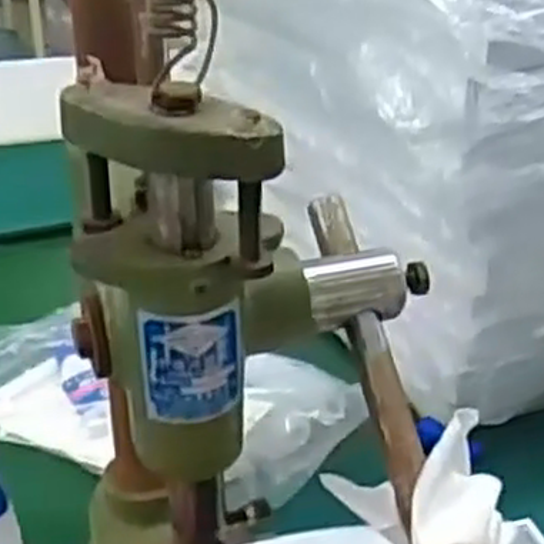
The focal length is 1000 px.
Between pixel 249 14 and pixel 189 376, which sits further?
pixel 249 14

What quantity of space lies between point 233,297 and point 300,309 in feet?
0.15

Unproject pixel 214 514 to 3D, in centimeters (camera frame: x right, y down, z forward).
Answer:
(-2.2, 9.6, 39.5)

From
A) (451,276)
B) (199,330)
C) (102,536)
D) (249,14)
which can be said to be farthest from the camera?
(249,14)

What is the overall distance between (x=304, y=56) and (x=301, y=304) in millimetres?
265

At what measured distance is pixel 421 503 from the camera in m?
0.36

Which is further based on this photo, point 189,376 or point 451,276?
point 451,276

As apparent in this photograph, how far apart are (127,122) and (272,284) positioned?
0.302 ft

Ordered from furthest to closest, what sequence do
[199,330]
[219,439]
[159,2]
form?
1. [219,439]
2. [199,330]
3. [159,2]

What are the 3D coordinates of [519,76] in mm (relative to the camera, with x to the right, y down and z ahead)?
(117, -93, 465)

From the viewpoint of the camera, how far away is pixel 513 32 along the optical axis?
0.47 m

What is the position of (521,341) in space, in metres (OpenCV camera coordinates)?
(0.141, 0.040, 0.552)

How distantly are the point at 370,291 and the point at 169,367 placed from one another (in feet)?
0.29

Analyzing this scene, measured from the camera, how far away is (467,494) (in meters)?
0.36

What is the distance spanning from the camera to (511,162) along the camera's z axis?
0.50 metres

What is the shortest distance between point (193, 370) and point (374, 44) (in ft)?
0.81

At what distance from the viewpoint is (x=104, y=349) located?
35.6cm

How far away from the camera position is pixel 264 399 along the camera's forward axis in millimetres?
614

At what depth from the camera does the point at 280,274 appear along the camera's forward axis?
372 mm

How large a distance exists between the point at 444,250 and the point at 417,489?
23.1cm

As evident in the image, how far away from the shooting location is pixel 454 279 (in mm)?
568

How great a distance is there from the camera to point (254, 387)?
634mm

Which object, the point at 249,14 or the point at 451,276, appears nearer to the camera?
the point at 451,276
